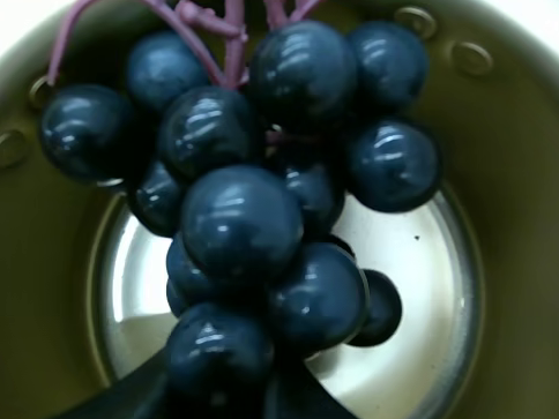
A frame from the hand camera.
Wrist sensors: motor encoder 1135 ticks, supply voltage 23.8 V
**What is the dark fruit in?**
The dark fruit is in a shiny metal pot.

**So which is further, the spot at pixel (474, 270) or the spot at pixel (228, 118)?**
spot at pixel (474, 270)

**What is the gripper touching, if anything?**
The gripper appears to be touching the lower end of a bunch of dark grapes.

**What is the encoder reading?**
The motor encoder reads 1135 ticks.

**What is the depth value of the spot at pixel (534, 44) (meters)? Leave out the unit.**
0.084

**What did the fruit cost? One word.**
Unknown

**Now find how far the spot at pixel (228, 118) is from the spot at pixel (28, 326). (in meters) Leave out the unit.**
0.086

